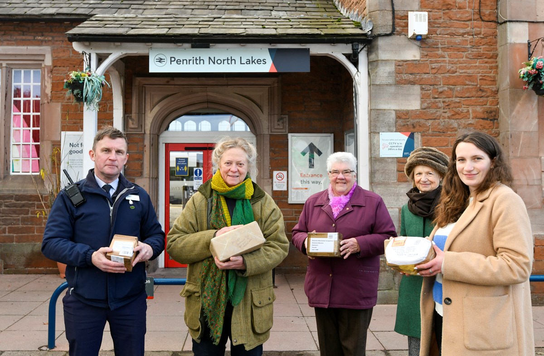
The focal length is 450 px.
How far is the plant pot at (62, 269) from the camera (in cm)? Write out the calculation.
Edges: (58, 262), (63, 278)
True size ~ 27.6 cm
Apparent size = sqrt((63 - 58)**2 + (278 - 262)**2) = 17 px
Distance from the camera = focal length * true size / apparent size = 450 * 27.6 / 17 = 730.6 cm
